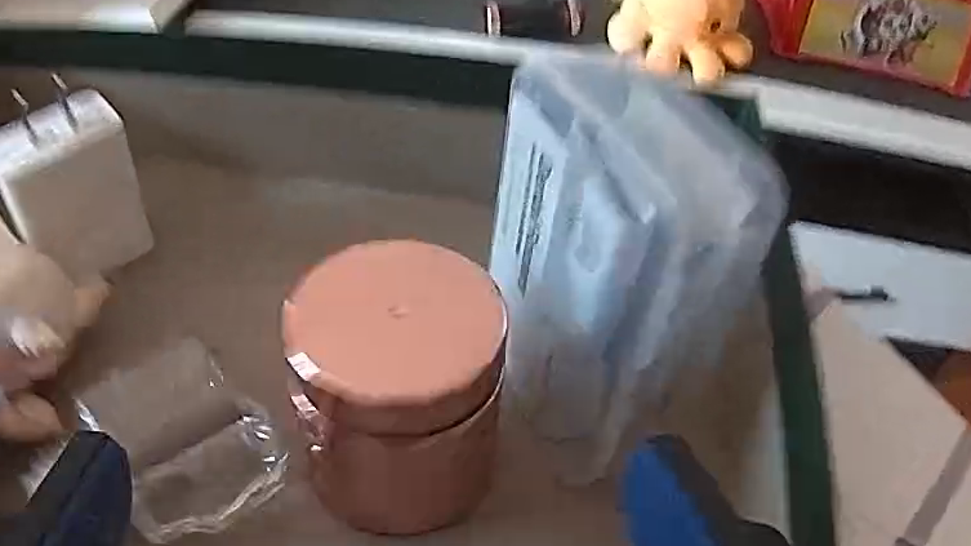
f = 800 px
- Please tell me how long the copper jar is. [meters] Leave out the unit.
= 0.067
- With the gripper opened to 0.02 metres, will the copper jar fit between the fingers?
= Nope.
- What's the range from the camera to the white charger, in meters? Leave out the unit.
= 0.215
